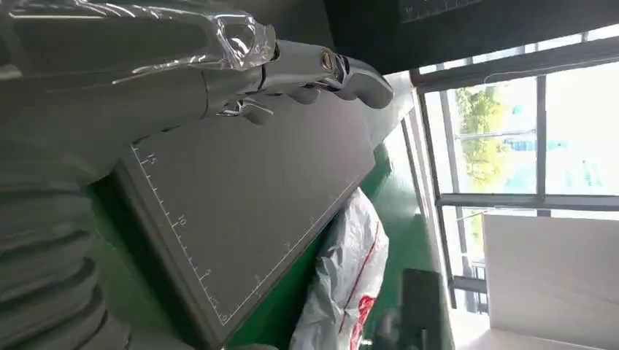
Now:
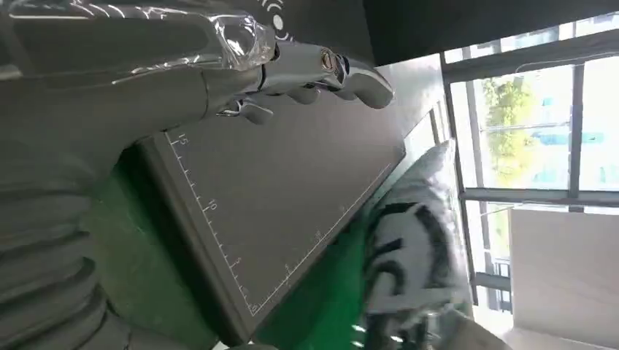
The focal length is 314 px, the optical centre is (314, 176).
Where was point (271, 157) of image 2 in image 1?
[240, 172]
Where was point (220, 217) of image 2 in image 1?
[189, 232]
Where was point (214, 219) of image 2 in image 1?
[184, 233]
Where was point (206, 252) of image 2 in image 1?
[175, 266]
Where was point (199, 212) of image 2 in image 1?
[169, 228]
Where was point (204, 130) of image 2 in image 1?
[173, 149]
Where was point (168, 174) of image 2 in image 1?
[137, 192]
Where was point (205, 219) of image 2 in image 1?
[174, 234]
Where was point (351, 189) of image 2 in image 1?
[320, 201]
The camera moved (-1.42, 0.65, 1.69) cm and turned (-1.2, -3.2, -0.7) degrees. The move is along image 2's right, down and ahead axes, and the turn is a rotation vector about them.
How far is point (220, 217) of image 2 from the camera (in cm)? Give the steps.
Same point in image 1: (189, 232)
Lens distortion: small
Corrected for the turn = (189, 232) rotated by (1.2, 3.2, 0.7) degrees = (209, 223)
Parallax in x = 209 - 220 = -11 px
Pixels from centre = 209 - 314 = -105 px
Depth = (focal length * move right - pixels from centre * move ahead) / parallax = (314 * (-1.42) - (-105) * 1.69) / (-11) = (-445.88 - (-177.45)) / (-11) = -268.43 / (-11) = 24.4 cm
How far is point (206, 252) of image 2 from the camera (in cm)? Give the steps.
Same point in image 1: (175, 266)
Lens distortion: small
Corrected for the turn = (175, 266) rotated by (1.2, 3.2, 0.7) degrees = (195, 255)
Parallax in x = 195 - 206 = -11 px
Pixels from centre = 195 - 314 = -119 px
Depth = (focal length * move right - pixels from centre * move ahead) / parallax = (314 * (-1.42) - (-119) * 1.69) / (-11) = (-445.88 - (-201.11)) / (-11) = -244.77 / (-11) = 22.3 cm
